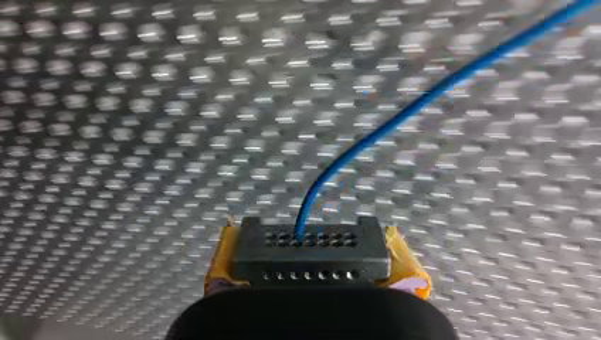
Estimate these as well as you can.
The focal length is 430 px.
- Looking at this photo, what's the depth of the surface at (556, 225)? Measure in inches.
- about 9.0in
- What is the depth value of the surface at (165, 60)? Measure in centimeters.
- about 21.0cm
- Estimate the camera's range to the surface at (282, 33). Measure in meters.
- about 0.190m
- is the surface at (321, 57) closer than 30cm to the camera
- yes
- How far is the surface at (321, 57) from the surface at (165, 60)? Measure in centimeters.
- about 7.8cm
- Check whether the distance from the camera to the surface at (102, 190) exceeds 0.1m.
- yes
